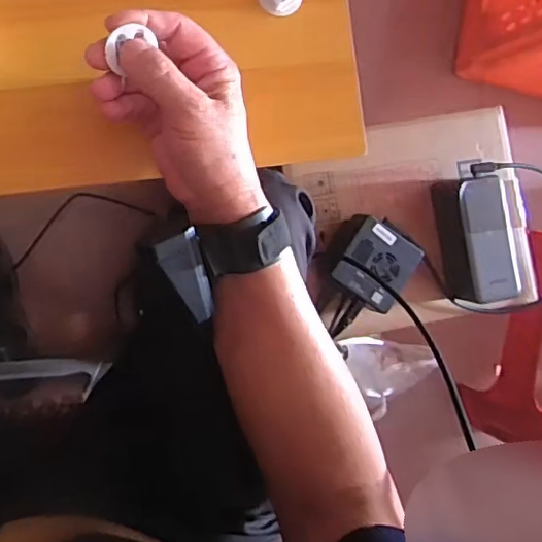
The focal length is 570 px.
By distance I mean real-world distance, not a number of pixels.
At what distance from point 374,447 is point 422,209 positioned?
312mm

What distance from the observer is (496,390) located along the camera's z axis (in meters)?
0.946

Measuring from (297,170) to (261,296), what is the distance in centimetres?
27.6

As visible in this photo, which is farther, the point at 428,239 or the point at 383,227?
the point at 428,239

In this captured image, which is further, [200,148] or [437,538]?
[437,538]

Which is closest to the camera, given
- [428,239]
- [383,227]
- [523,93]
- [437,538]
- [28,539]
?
[28,539]

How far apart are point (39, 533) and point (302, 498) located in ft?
0.583

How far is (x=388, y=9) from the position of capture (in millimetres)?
1045

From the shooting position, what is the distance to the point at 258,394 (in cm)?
40.6

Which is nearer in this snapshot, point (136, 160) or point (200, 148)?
point (200, 148)

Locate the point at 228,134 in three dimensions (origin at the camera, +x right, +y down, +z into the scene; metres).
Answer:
(-0.026, -0.083, 0.341)

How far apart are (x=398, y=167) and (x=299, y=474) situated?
0.358m

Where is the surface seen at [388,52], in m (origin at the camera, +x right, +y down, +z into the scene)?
(0.217, -0.408, 1.060)

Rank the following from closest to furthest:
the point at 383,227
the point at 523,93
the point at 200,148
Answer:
the point at 200,148, the point at 383,227, the point at 523,93

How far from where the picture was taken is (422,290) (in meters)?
0.674

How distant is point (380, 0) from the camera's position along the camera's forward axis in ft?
3.456

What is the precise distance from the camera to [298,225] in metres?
0.452

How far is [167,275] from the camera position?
0.357 metres

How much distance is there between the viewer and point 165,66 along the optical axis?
32.0 cm

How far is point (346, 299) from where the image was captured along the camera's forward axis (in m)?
0.624

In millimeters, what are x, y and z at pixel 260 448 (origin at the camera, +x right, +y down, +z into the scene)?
(-11, 120, 423)

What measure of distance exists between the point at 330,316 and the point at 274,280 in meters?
0.247

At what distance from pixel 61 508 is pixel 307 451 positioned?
295 mm
